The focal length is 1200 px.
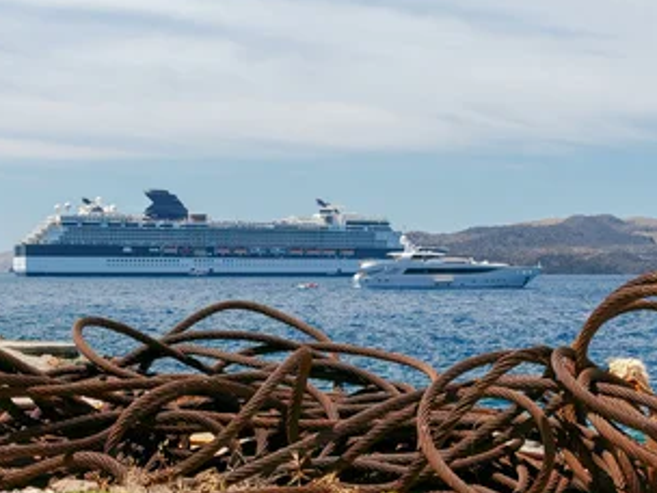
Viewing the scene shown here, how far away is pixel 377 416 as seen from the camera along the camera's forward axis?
5679 millimetres

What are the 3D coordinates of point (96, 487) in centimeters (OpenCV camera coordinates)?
(-102, 106, 532)

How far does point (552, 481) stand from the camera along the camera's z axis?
5621 millimetres

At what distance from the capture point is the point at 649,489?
17.1ft

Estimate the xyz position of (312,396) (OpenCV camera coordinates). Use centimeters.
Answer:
(-8, 79, 628)

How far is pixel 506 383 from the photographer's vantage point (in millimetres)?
5617

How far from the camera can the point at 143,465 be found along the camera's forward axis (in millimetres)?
5829

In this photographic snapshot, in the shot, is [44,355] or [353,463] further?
[44,355]

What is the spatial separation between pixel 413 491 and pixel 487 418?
20.0 inches

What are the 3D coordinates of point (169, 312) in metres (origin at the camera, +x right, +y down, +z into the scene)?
(-8.97, 3.75, 68.53)

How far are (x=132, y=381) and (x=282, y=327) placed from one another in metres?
38.9

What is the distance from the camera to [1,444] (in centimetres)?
584

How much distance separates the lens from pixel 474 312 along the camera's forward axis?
73.5 metres

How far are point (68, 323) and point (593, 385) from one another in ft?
160

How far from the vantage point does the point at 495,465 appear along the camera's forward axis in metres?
5.83

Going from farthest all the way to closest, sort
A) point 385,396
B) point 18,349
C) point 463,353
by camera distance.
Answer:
1. point 463,353
2. point 18,349
3. point 385,396

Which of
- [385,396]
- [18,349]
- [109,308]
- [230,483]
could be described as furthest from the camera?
[109,308]

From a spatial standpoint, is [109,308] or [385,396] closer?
[385,396]

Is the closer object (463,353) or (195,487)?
(195,487)

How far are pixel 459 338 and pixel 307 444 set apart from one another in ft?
135

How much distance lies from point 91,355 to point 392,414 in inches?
74.4

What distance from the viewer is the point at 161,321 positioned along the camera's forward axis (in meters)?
57.0

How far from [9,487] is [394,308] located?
73.0 m
